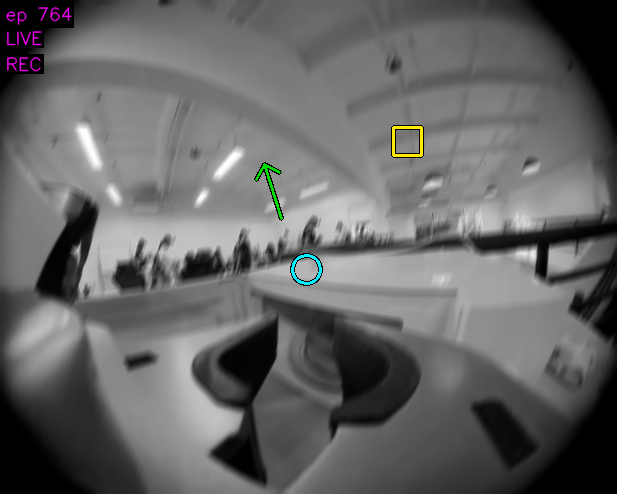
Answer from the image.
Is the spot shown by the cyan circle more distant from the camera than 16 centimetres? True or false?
True
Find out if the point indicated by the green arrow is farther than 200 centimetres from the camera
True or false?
True
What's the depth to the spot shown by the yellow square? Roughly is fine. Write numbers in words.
Three hundred five centimetres
